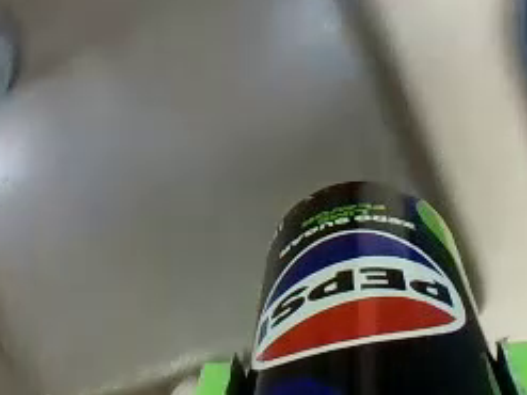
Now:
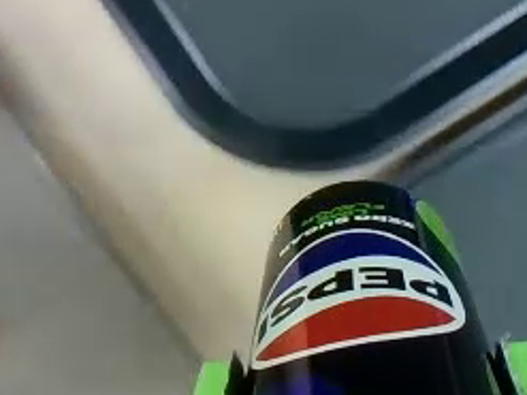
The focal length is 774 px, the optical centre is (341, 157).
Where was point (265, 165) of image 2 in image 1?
out of view
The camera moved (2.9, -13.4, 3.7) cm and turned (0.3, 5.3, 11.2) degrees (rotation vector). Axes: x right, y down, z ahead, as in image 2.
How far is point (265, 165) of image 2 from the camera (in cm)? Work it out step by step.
Same point in image 1: out of view, so can't triangulate
Depth ~ 28.5 cm
